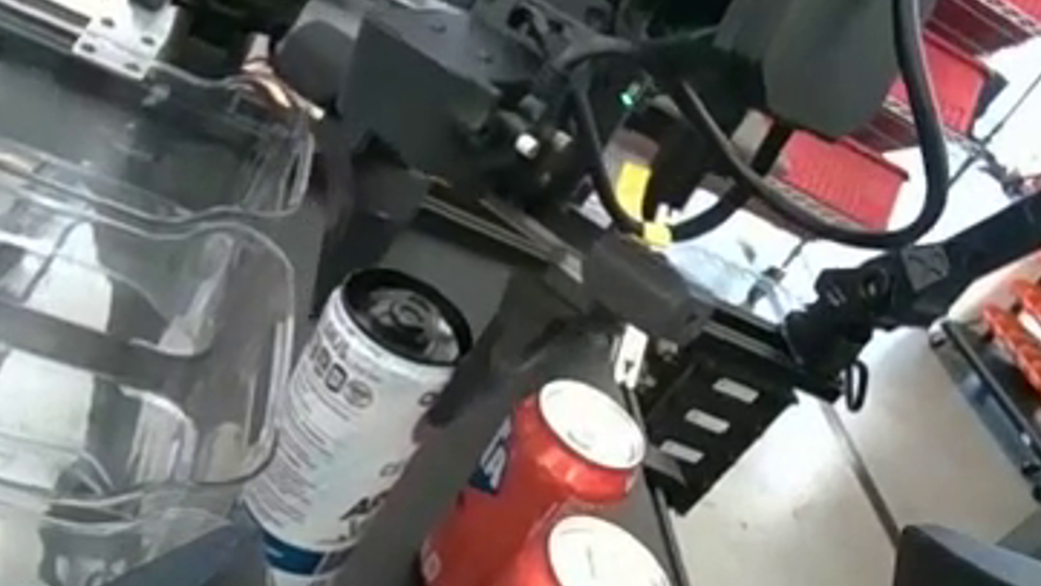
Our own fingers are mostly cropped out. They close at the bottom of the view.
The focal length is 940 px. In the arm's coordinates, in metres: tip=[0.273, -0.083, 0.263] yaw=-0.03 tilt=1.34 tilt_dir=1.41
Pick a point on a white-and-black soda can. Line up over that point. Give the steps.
White-and-black soda can: at (341, 425)
Where the gripper would land: below the picture
Gap right in the picture: about 0.000 m
Gap up in the picture: about 0.206 m
Picture right, in the arm's axes = (cos(yaw), sin(yaw)) = (cos(-0.03), sin(-0.03)) = (1.000, -0.030)
Picture up, in the arm's axes = (-sin(yaw), cos(yaw)) = (0.030, 1.000)
Move = gap right * picture right + gap up * picture up = 0.000 * (1.000, -0.030) + 0.206 * (0.030, 1.000) = (0.006, 0.206) m
Target = tip + move = (0.273, -0.083) + (0.006, 0.206) = (0.279, 0.123) m
Length of the move = sqrt(0.006^2 + 0.206^2) = 0.206 m
Already lined up (within 0.02 m)? 0.206 >= 0.02, so no
